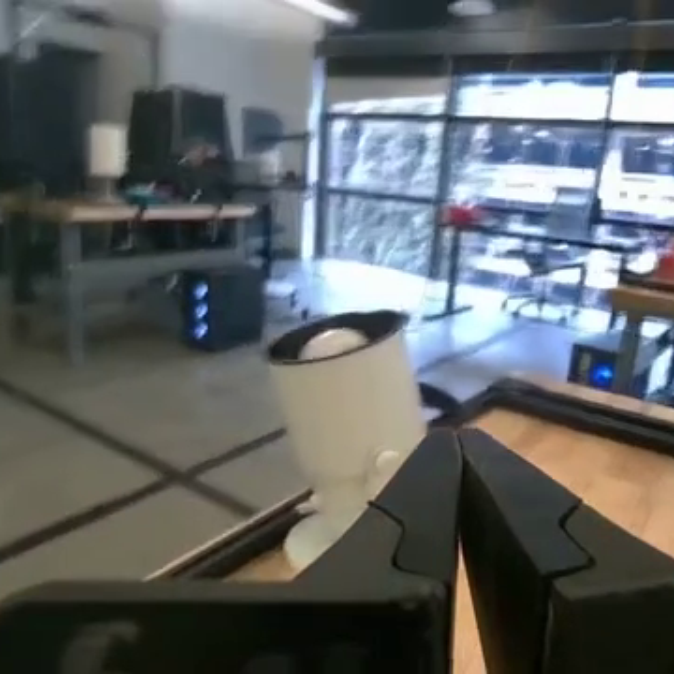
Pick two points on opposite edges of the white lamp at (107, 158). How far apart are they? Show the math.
Real span ≈ 38.7 cm
Opposite edges: (107, 124), (107, 199)
Apparent span = 199 − 124 = 75 px
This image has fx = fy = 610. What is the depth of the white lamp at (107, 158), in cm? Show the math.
Distance from the camera = focal length × real span ÷ apparent span = 610 × 38.7 ÷ 75 = 314.8 cm
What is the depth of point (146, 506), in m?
2.032
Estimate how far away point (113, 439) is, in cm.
249.0
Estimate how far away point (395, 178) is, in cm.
502.8
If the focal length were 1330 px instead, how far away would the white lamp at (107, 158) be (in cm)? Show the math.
Distance from the camera = focal length × real span ÷ apparent span = 1330 × 38.7 ÷ 75 = 686.3 cm
